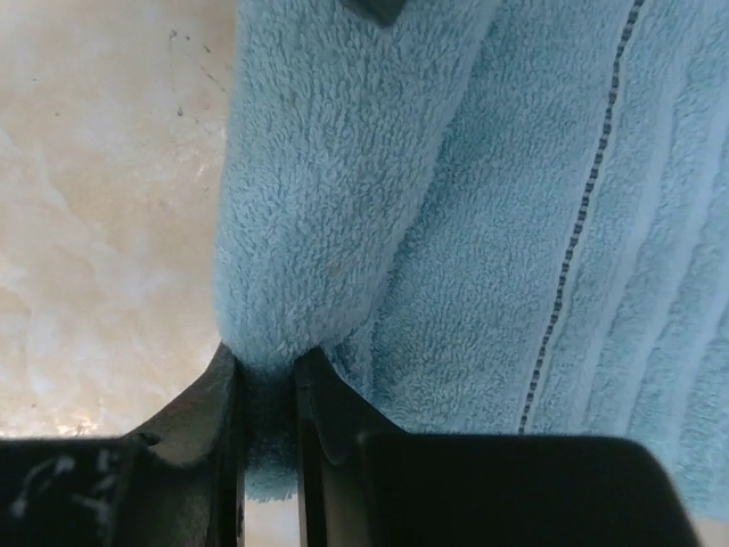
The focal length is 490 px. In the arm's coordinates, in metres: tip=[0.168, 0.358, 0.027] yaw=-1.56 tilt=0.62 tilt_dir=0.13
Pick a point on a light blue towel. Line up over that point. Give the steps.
Light blue towel: pixel (498, 219)
Where the gripper would land: (283, 327)
Gap right in the picture ≈ 0.059 m
Gap up in the picture ≈ 0.039 m
Picture right, in the arm's axes = (cos(yaw), sin(yaw)) = (cos(-1.56), sin(-1.56)) = (0.011, -1.000)
Picture up, in the arm's axes = (-sin(yaw), cos(yaw)) = (1.000, 0.011)
Move = gap right × picture right + gap up × picture up = 0.059 × (0.011, -1.000) + 0.039 × (1.000, 0.011) = (0.040, -0.059) m
New position = tip + move = (0.168, 0.358) + (0.040, -0.059) = (0.208, 0.299) m
Length of the move = √(0.040² + (-0.059)²) = 0.071 m
Already lined up (within 0.02 m)? 0.071 ≥ 0.02, so no
